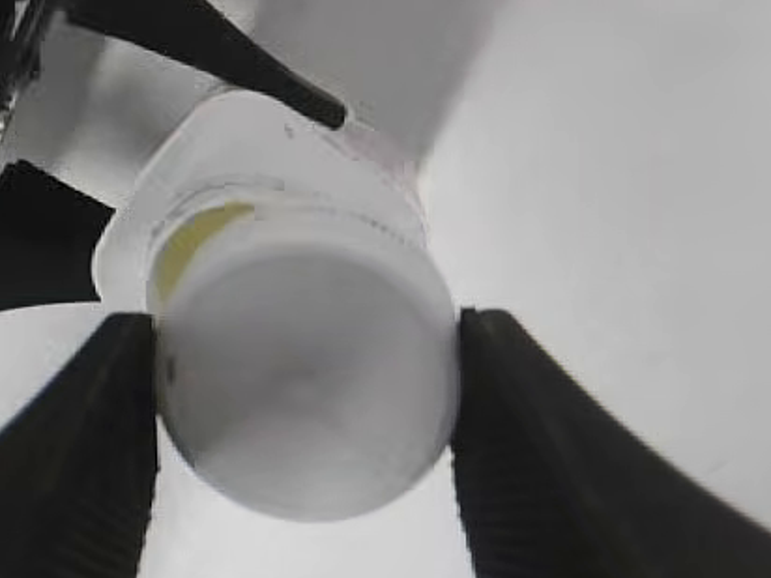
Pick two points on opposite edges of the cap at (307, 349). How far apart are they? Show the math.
True size ≈ 4.1 cm
Endpoints: (307, 208), (307, 519)
Apparent size = 519 - 208 = 311 px
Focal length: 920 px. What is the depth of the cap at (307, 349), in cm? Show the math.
Distance = focal length · true size / apparent size = 920 · 4.1 / 311 = 12.1 cm
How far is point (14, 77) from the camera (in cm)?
19.7
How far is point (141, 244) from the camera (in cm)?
18.1
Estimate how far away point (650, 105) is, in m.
0.266
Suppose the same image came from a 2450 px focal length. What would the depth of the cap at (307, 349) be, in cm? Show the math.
Distance = focal length · true size / apparent size = 2450 · 4.1 / 311 = 32.3 cm
